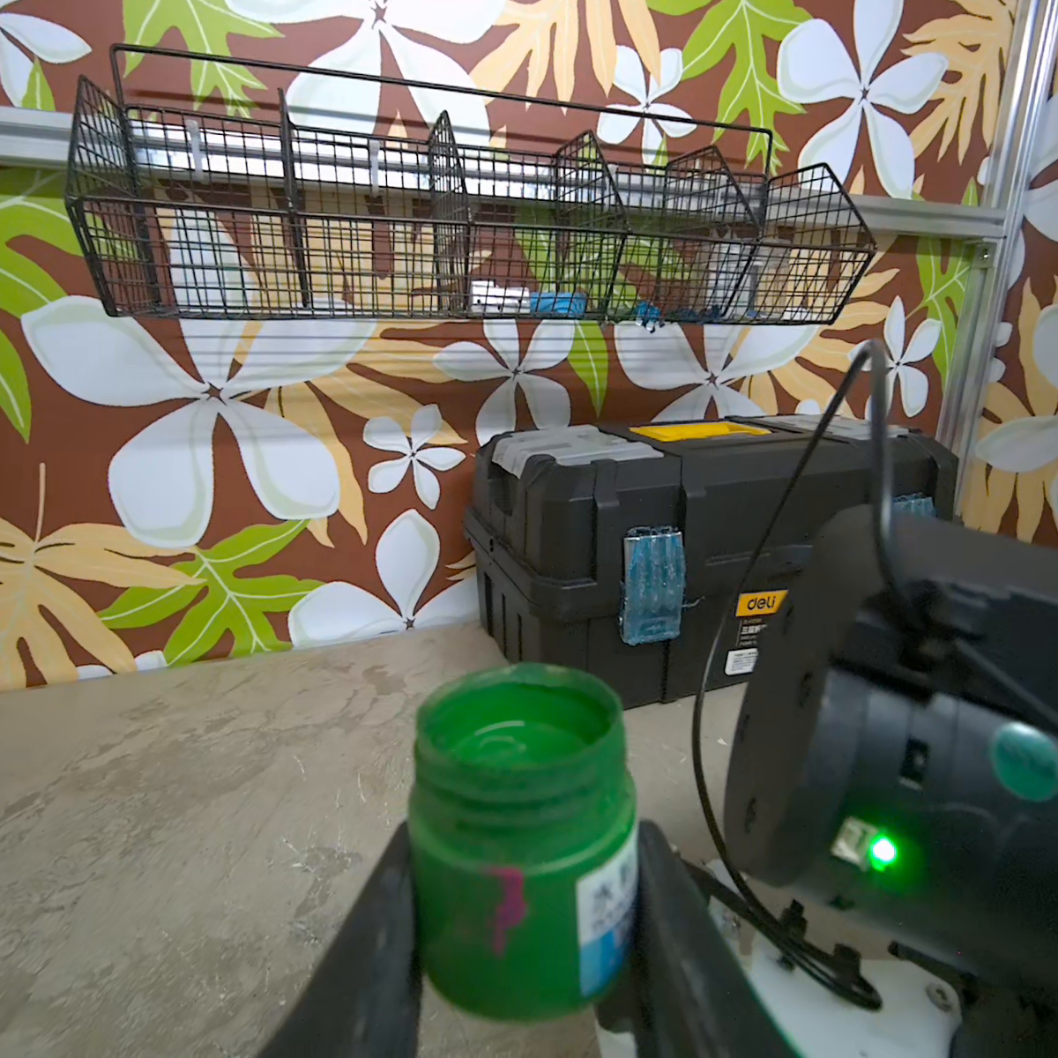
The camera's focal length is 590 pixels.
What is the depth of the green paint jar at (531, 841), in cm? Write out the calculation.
Real size ≈ 2.8 cm
Edge pixels: (412, 852), (635, 832)
Size in pixels = √((635 − 412)² + (852 − 832)²) = 224 px
Depth = focal length × real size / size in pixels = 590 × 2.8 / 224 = 7.4 cm
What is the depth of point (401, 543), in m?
0.60
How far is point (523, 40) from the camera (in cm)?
51.4
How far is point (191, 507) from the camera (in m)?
0.53
